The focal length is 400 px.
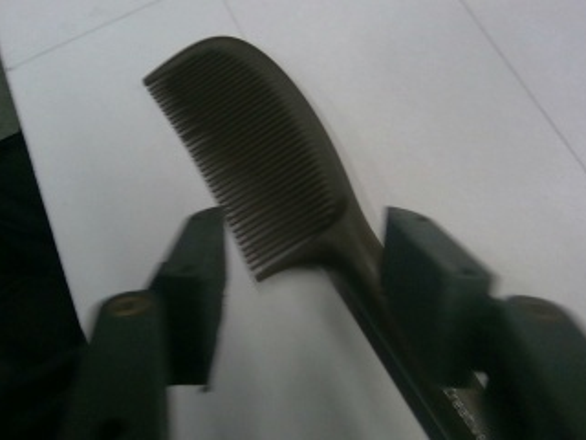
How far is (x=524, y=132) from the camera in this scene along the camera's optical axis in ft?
0.531

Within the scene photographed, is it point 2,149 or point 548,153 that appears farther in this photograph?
point 2,149

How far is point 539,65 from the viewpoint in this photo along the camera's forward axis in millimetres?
169

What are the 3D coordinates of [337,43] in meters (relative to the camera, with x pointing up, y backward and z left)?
(0.077, -0.175, -0.019)

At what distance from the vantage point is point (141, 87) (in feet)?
0.570

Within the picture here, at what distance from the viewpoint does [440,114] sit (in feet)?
0.542

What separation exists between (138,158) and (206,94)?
4.0cm

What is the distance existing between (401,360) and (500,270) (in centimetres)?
5.1

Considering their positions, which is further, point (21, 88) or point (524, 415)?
point (21, 88)

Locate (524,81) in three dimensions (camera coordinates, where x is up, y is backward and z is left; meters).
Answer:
(0.056, -0.167, -0.094)

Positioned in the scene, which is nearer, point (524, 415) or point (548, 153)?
point (524, 415)

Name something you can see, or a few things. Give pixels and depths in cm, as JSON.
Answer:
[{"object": "dark comb", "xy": [271, 154], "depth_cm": 15.5}]

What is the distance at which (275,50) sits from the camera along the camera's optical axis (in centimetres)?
17.5

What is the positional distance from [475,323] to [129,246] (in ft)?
0.425

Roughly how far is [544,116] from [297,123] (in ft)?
0.323

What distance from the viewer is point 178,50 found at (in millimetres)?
177

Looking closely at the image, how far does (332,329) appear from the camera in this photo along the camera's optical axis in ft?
0.482

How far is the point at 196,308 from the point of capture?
73 millimetres
